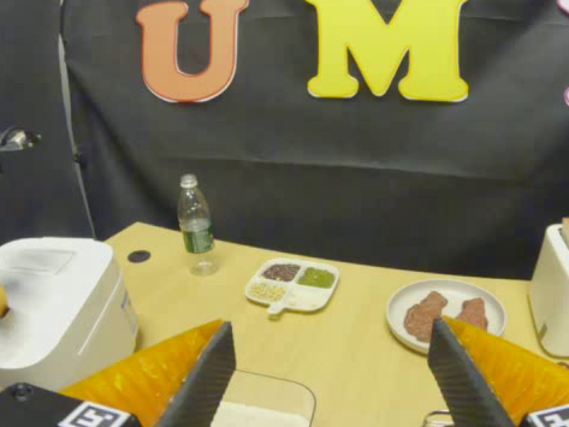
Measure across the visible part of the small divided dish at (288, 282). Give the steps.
Physical size: about 17.5 cm
Edges: (248, 282), (336, 286)
Apparent size = sqrt((336 - 248)^2 + (286 - 282)^2) = 88 px
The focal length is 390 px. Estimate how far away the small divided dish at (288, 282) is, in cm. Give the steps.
Depth = focal length * physical size / apparent size = 390 * 17.5 / 88 = 77.6 cm
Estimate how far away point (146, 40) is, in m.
0.943
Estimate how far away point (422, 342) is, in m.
0.547
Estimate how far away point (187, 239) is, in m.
0.749
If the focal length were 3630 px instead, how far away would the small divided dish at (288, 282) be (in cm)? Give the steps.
Depth = focal length * physical size / apparent size = 3630 * 17.5 / 88 = 721.9 cm
